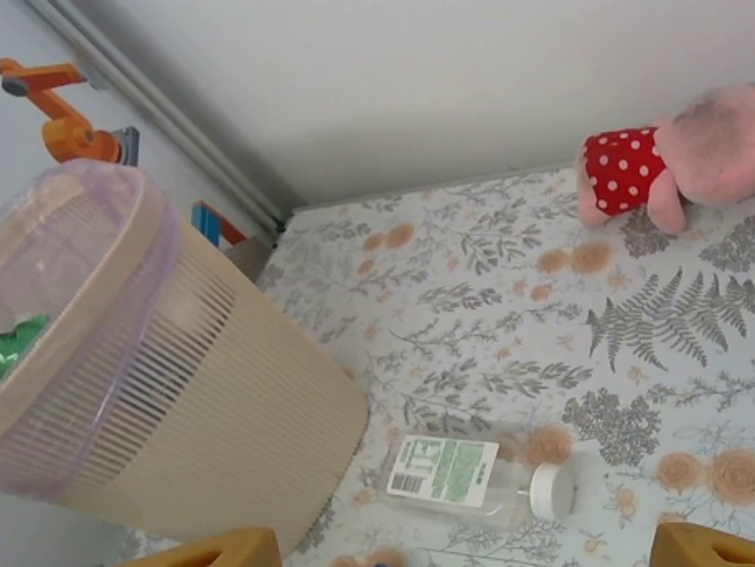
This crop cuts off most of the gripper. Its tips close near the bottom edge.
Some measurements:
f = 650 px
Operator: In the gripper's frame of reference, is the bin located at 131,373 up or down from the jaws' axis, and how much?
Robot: Down: 154 mm.
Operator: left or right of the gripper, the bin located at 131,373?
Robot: Left.
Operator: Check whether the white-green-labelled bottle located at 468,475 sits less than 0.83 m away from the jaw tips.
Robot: Yes.
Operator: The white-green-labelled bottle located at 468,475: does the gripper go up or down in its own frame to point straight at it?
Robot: Down.
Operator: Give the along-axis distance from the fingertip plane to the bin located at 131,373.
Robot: About 311 mm.
